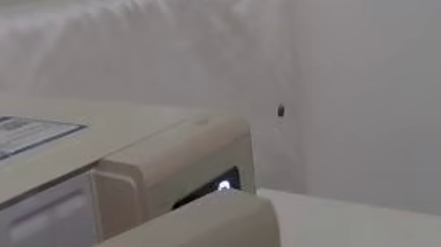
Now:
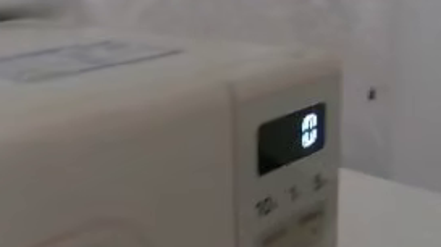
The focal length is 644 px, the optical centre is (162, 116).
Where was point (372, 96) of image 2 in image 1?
[281, 113]
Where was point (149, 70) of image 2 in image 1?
[49, 158]
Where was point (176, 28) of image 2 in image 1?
[79, 72]
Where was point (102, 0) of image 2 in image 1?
out of view
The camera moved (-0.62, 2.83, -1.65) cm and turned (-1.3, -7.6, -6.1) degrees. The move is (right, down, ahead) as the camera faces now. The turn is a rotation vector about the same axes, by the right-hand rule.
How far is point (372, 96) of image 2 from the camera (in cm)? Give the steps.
Match in image 1: (281, 113)
Lens distortion: small
Without the rotation = (281, 113) rotated by (1.3, 7.6, 6.1) degrees = (372, 116)
Shift in y = 116 - 96 = 20 px
Pixels from centre = 116 - 116 = 0 px
Depth = (focal length · move down - pixels from centre · move ahead) / shift = (644 · 2.83 - 0 · (-1.65)) / 20 = (1822.52 - 0) / 20 = 1822.52 / 20 = 91.1 cm
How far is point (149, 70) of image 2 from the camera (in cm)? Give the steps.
Match in image 1: (49, 158)
Lens distortion: small
Without the rotation = (49, 158) rotated by (1.3, 7.6, 6.1) degrees = (132, 135)
Shift in y = 135 - 70 = 65 px
Pixels from centre = 135 - 116 = 19 px
Depth = (focal length · move down - pixels from centre · move ahead) / shift = (644 · 2.83 - 19 · (-1.65)) / 65 = (1822.52 - (-31.35)) / 65 = 1853.87 / 65 = 28.5 cm
